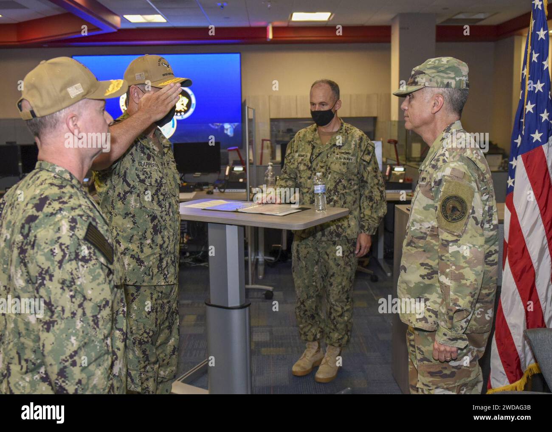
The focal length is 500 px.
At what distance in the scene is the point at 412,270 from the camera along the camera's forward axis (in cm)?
172

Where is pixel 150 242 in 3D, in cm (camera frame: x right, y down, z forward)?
(-50, 11, 200)

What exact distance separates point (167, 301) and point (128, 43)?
25.0ft

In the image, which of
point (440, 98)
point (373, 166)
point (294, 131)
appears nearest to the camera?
point (440, 98)

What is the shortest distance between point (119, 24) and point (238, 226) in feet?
22.3

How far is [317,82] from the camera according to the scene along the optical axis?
293 centimetres

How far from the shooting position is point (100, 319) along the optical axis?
111cm

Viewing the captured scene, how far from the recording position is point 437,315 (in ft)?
5.51

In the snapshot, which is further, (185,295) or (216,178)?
(216,178)

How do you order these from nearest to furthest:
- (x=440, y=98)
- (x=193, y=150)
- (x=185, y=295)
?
1. (x=440, y=98)
2. (x=185, y=295)
3. (x=193, y=150)

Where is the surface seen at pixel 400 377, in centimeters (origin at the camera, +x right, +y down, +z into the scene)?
(70, 91, 280)

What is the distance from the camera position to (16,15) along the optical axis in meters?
7.58

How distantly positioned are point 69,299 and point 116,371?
283 millimetres

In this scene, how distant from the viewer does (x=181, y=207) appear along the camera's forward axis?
2217 millimetres

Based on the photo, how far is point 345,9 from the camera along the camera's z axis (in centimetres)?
713

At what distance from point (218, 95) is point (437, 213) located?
7.61 meters

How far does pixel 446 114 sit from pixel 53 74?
48.4 inches

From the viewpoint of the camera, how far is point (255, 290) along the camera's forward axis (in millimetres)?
4633

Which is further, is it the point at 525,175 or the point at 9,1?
the point at 9,1

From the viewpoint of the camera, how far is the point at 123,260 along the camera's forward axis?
1.98 meters

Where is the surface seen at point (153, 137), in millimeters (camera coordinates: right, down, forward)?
(-528, -338, 2137)

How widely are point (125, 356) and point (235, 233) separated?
0.90m
